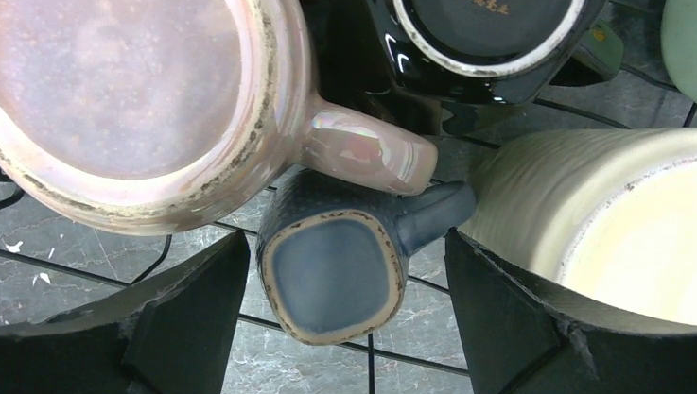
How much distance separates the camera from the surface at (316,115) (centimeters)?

11.2

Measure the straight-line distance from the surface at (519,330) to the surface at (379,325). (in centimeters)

5.4

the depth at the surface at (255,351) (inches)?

10.3

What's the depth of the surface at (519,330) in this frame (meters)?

0.086

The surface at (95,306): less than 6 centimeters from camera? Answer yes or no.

No.

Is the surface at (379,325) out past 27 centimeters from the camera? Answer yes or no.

No.

